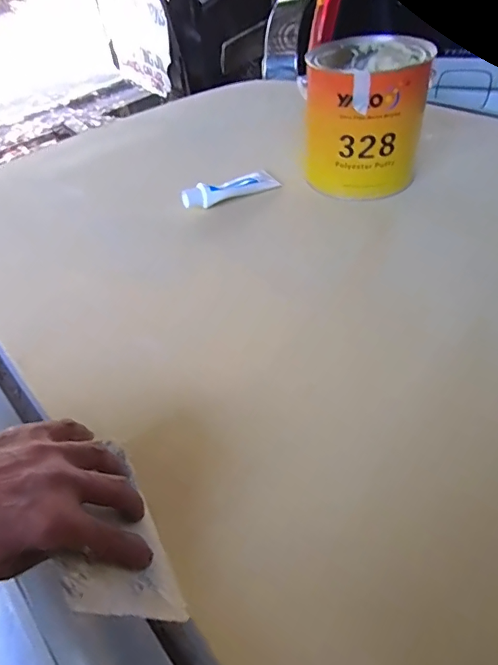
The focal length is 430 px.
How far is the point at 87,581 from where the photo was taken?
0.246 metres

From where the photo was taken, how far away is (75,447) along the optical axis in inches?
11.07

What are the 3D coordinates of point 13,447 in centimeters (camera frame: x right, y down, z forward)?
(-14.1, 6.9, 25.7)

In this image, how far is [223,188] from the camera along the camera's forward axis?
607 millimetres

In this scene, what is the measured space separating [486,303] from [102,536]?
42.4 cm

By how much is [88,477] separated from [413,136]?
54.8 cm

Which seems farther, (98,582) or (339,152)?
(339,152)

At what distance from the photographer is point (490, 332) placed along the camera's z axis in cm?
43.6

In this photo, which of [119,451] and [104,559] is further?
[119,451]

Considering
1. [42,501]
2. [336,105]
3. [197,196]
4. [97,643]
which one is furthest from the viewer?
[197,196]

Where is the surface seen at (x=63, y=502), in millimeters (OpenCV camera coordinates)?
(-105, 96, 244)

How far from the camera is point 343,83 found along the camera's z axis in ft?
1.683

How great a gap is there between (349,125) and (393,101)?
0.056 metres

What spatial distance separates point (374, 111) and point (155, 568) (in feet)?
1.739

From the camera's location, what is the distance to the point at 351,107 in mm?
526

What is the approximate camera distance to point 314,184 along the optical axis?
627 mm

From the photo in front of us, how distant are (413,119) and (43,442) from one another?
54.7cm

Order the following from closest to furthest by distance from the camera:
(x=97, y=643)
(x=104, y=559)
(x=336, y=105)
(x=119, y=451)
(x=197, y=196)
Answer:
1. (x=104, y=559)
2. (x=97, y=643)
3. (x=119, y=451)
4. (x=336, y=105)
5. (x=197, y=196)

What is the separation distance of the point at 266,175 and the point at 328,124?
135 mm

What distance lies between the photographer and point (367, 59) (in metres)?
0.614

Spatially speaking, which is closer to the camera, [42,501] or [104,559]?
[42,501]

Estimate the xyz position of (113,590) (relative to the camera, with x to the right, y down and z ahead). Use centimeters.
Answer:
(-8.0, 15.2, 25.4)

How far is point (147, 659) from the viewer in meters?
0.277
